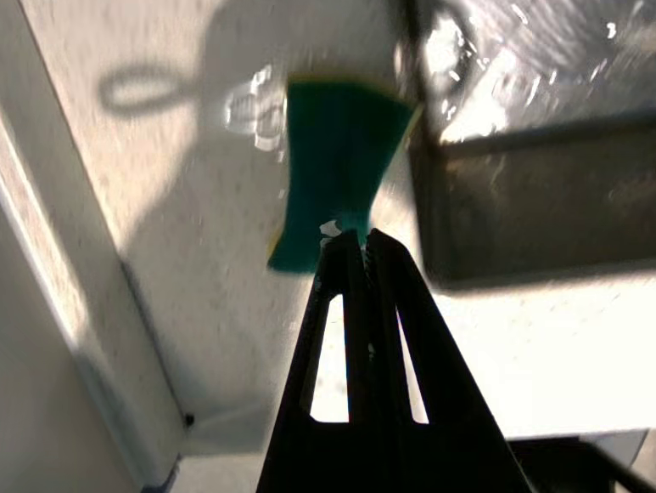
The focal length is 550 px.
**Question:** Camera-to-spot at (578,267) range? Roughly is fine.
**Answer:** 283mm.

**Question:** Camera-to-spot at (36,135) range? Roughly is fine.
**Answer:** 250mm.

**Question:** Camera-to-spot at (70,451) range? Roughly is fine.
**Answer:** 259mm.

**Question:** Camera-to-spot at (10,384) range? Roughly is fine.
**Answer:** 229mm.

**Question:** Camera-to-spot at (533,13) range? Roughly is fine.
**Answer:** 419mm.

**Question:** Camera-to-spot at (541,360) range? Roughly is fine.
**Answer:** 295mm.

